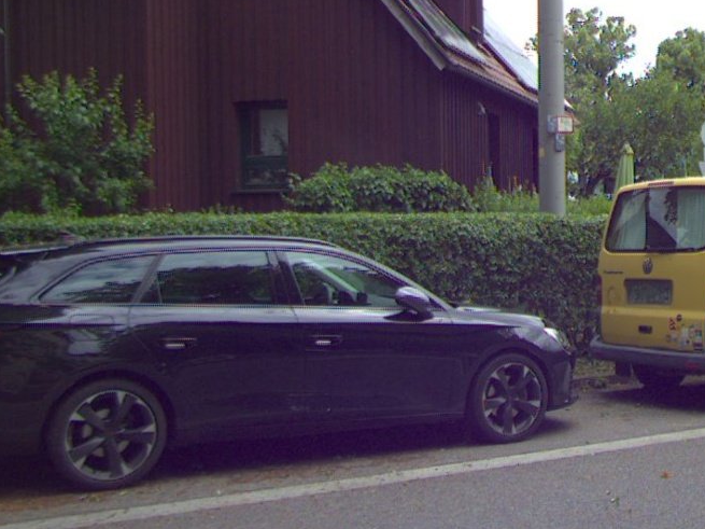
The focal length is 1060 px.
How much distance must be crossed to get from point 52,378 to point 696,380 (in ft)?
19.9

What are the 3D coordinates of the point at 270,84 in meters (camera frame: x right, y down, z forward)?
(-1.20, -2.68, 16.94)

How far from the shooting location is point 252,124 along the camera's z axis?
19.2m

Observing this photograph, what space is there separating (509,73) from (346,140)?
5363 millimetres

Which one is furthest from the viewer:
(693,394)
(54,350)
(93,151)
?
(93,151)

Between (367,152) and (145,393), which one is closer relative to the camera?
(145,393)

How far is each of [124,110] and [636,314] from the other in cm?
951

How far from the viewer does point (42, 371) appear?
649 centimetres

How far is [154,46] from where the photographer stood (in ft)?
54.3

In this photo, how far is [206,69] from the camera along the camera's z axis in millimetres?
17334

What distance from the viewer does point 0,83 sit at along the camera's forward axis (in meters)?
17.0

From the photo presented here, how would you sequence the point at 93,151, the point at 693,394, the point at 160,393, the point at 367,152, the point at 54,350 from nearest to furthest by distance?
1. the point at 54,350
2. the point at 160,393
3. the point at 693,394
4. the point at 93,151
5. the point at 367,152

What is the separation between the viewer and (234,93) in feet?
56.9

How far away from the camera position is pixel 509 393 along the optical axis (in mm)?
7519

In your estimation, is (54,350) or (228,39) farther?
(228,39)

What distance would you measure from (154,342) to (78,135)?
343 inches

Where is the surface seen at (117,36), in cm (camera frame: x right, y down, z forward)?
(-330, -320, 1632)

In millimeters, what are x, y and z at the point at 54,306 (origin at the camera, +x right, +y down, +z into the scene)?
(-1655, 223, 6556)

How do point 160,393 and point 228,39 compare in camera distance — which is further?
point 228,39

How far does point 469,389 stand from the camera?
296 inches

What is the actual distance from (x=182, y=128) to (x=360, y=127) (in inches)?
110

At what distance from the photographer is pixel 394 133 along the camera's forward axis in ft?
53.3

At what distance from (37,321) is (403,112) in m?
10.2
